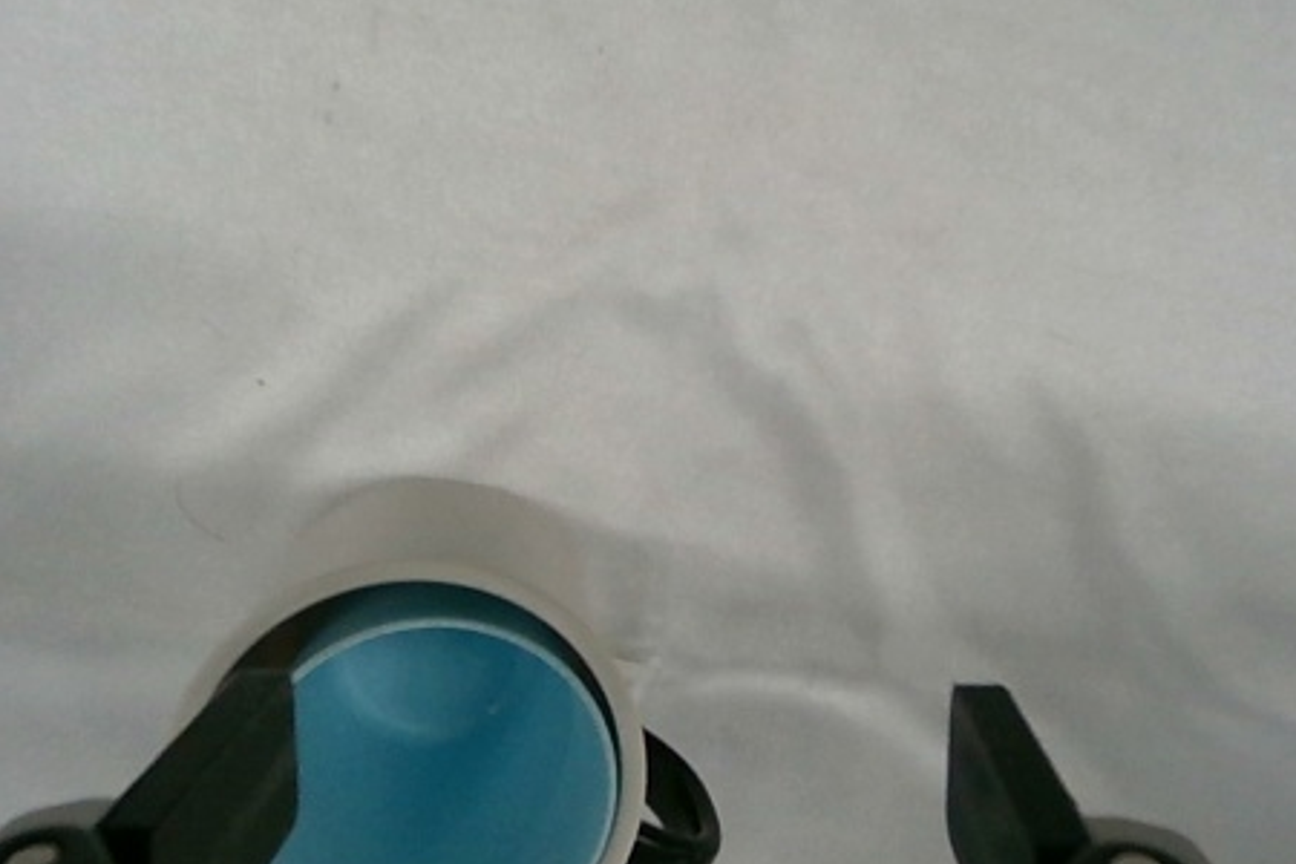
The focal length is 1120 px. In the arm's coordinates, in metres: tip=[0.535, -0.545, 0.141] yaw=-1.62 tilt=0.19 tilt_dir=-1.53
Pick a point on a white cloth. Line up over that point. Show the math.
White cloth: pixel (925, 113)
Going straight down, the gripper lands at: (560, 505)
Offset right in the image ~ 0.104 m
Offset up in the image ~ 0.105 m
Image right, in the arm's axes = (cos(yaw), sin(yaw)) = (cos(-1.62), sin(-1.62)) = (-0.049, -0.999)
Image up, in the arm's axes = (-sin(yaw), cos(yaw)) = (0.999, -0.049)
Move = offset right * image right + offset up * image up = 0.104 * (-0.049, -0.999) + 0.105 * (0.999, -0.049) = (0.100, -0.109) m
New position = tip + move = (0.535, -0.545) + (0.100, -0.109) = (0.635, -0.654) m
Length of the move = sqrt(0.100**2 + (-0.109)**2) = 0.148 m
Lined up before moving (within 0.02 m)? 0.148 >= 0.02, so no
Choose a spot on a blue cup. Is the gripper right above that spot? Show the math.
Blue cup: pixel (459, 761)
Going straight down, the gripper lands at: (560, 505)
Offset right in the image ~ -0.029 m
Offset up in the image ~ -0.061 m
Image right, in the arm's axes = (cos(yaw), sin(yaw)) = (cos(-1.62), sin(-1.62)) = (-0.049, -0.999)
Image up, in the arm's axes = (-sin(yaw), cos(yaw)) = (0.999, -0.049)
Move = offset right * image right + offset up * image up = -0.029 * (-0.049, -0.999) + (-0.061) * (0.999, -0.049) = (-0.060, 0.032) m
New position = tip + move = (0.535, -0.545) + (-0.060, 0.032) = (0.475, -0.513) m
Length of the move = sqrt((-0.060)**2 + 0.032**2) = 0.068 m
Lined up (within 0.02 m)? 0.068 >= 0.02, so no
